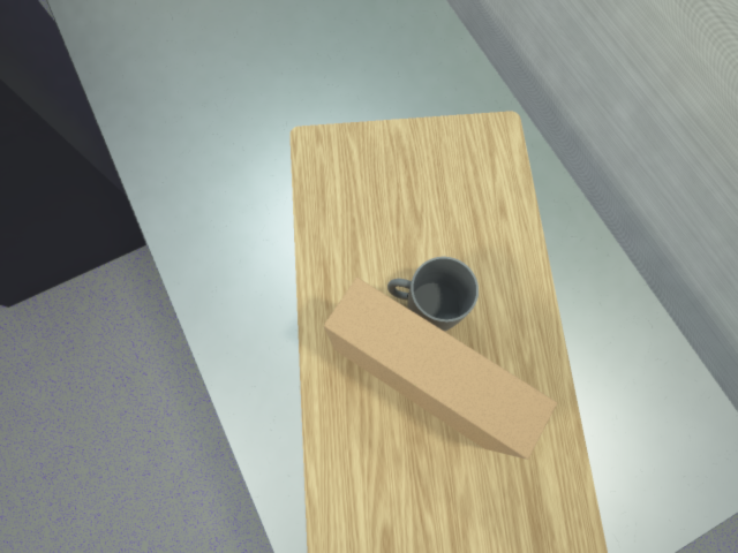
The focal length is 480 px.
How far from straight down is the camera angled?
17°
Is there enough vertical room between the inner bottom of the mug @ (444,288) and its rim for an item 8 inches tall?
Nope
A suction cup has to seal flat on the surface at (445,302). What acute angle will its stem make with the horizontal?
90°
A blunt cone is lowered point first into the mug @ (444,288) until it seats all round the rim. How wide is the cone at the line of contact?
3 inches
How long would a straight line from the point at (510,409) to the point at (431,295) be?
9 inches
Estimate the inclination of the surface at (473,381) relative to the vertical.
90°
